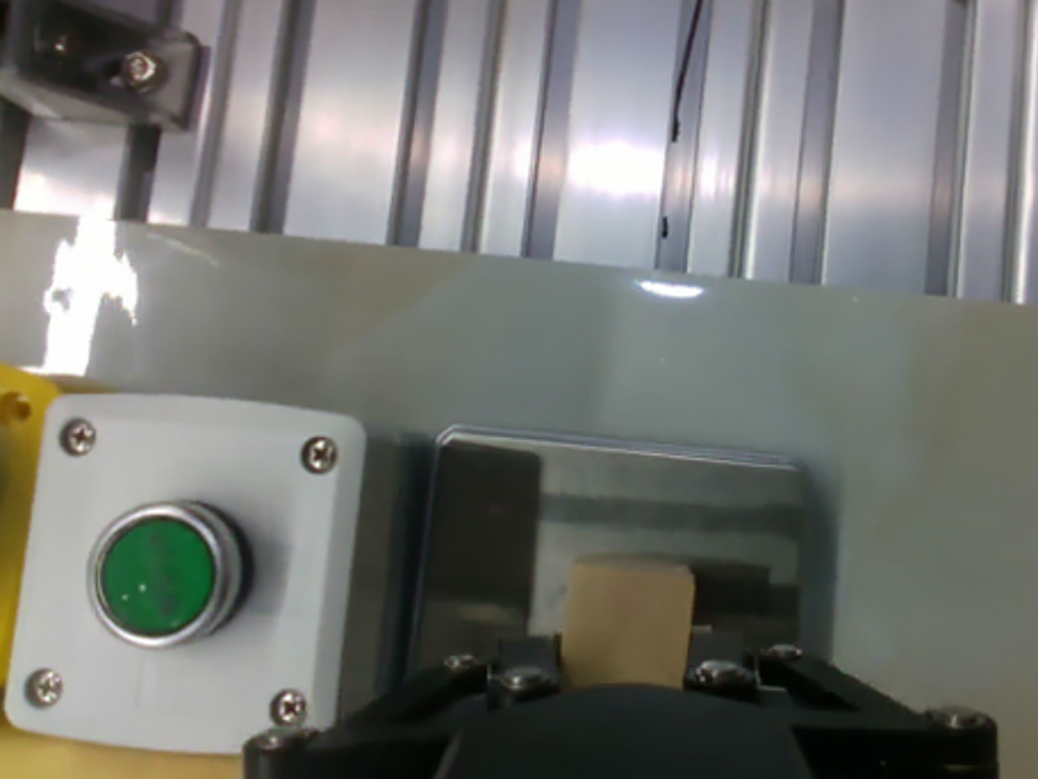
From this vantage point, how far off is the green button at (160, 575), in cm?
20.6
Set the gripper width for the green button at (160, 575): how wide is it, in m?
0.023
